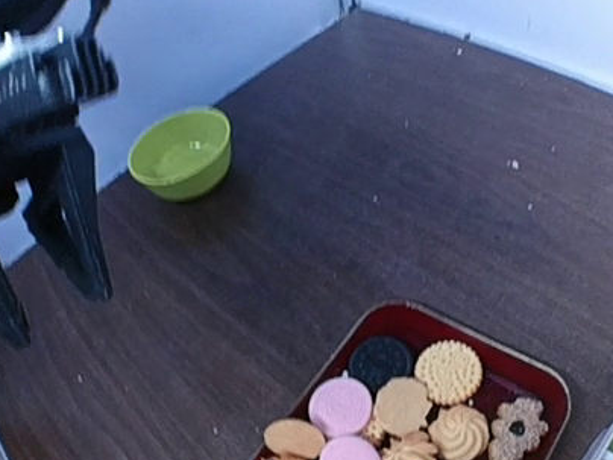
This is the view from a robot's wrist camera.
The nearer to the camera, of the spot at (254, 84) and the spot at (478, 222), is the spot at (478, 222).
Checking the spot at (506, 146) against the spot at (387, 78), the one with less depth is the spot at (506, 146).
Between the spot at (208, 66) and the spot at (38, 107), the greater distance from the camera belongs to the spot at (208, 66).
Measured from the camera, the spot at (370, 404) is 33.2 cm away.
